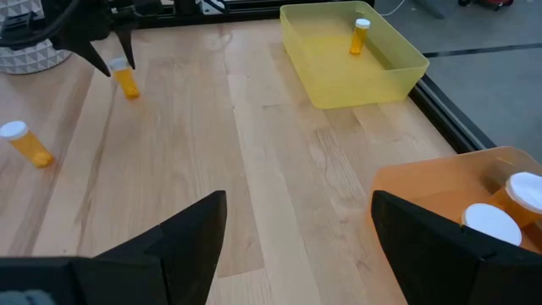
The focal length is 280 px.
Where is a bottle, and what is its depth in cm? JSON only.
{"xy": [15, 132], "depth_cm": 31.3}
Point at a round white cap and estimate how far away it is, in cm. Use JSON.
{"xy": [484, 217], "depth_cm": 24.9}
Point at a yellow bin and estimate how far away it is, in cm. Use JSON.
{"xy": [347, 80], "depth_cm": 40.4}
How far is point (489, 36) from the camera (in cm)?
244.9
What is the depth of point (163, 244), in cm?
6.4
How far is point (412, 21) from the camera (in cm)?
260.1
